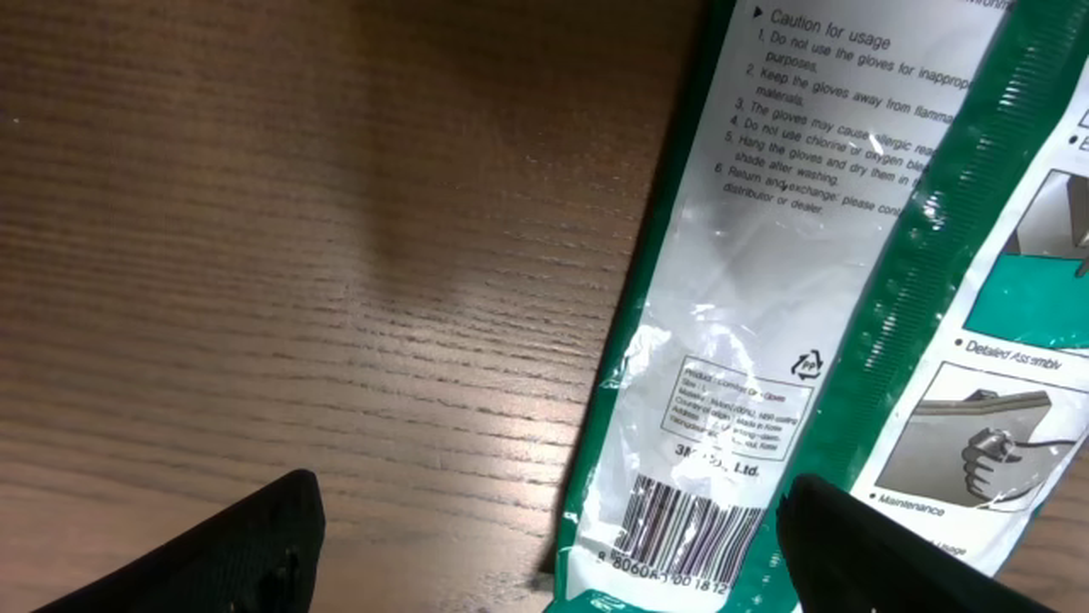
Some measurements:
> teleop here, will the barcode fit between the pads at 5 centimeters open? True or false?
True
